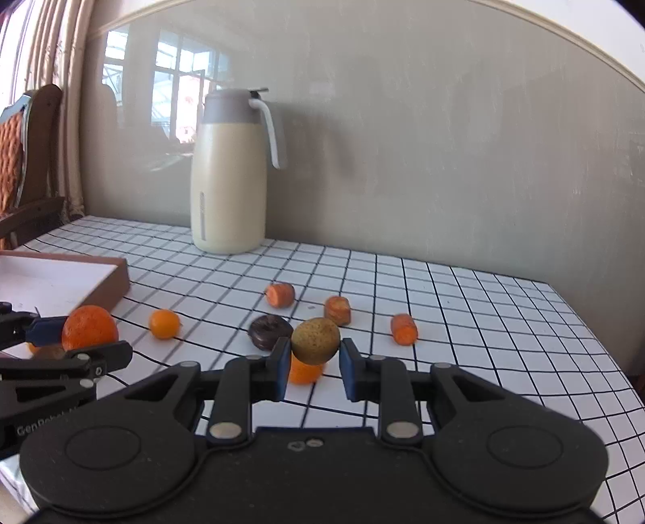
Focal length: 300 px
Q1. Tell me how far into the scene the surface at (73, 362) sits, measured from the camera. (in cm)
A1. 10.9 cm

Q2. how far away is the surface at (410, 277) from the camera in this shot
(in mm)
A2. 468 mm

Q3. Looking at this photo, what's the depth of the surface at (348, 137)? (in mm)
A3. 503 mm

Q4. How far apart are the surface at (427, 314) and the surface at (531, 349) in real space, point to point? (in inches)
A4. 6.0 in

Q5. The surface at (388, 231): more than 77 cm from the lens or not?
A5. No

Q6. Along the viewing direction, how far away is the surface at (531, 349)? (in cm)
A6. 30.5 cm

